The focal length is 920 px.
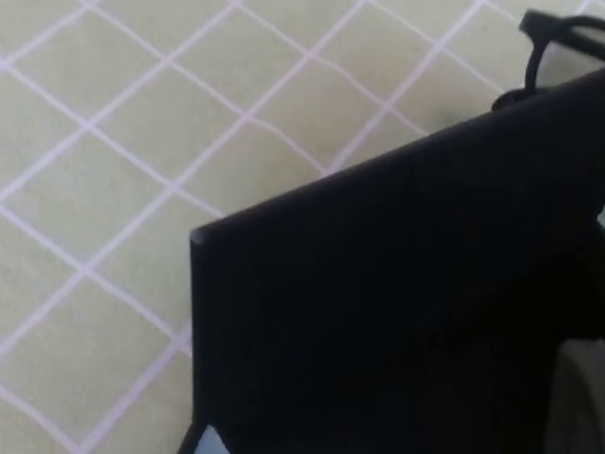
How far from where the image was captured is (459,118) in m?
0.389

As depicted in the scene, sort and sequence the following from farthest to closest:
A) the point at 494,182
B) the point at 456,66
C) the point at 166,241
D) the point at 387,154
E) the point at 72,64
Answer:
the point at 456,66 > the point at 72,64 > the point at 166,241 > the point at 494,182 > the point at 387,154

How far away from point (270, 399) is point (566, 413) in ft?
0.548

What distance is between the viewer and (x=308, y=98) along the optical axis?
14.99 inches

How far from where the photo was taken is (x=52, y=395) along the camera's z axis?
0.276 metres

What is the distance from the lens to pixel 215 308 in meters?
0.225

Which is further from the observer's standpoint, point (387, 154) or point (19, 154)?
point (19, 154)

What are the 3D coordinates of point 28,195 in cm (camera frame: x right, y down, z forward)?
(-9.6, -1.1, 32.0)

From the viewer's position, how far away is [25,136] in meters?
0.337

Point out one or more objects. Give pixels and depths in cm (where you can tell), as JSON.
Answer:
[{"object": "lid", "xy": [404, 281], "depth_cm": 27.5}, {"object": "glasses", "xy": [587, 52]}]

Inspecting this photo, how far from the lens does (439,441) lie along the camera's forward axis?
283 mm

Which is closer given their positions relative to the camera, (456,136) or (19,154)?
(456,136)

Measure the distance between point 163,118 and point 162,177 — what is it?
0.113ft

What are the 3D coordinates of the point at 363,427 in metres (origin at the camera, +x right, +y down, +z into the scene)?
(0.018, 0.061, 0.280)

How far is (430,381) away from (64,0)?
0.219 metres

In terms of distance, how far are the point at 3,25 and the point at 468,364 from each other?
0.224 metres

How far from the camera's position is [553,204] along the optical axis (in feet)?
0.993

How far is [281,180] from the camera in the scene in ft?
1.129
